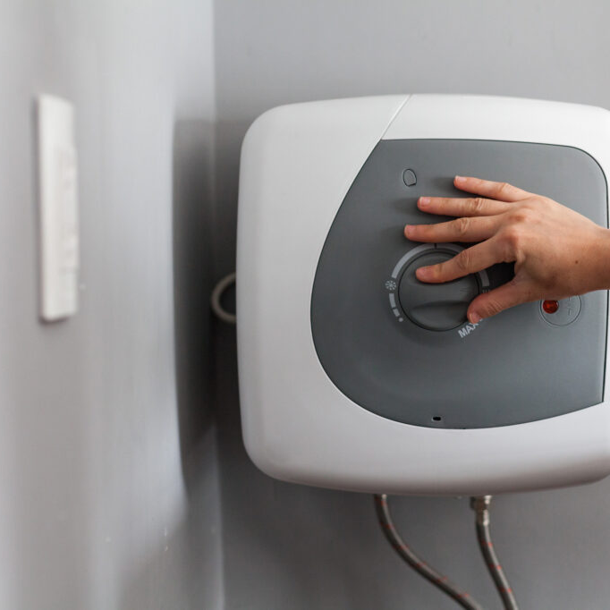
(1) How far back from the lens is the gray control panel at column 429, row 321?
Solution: I'd say 76.9 cm.
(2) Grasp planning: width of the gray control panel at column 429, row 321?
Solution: Around 26.1 cm across.
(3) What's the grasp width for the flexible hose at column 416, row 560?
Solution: Close to 1.2 cm.
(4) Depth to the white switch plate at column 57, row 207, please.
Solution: About 59.2 cm.
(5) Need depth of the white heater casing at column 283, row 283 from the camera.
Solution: About 77.5 cm.
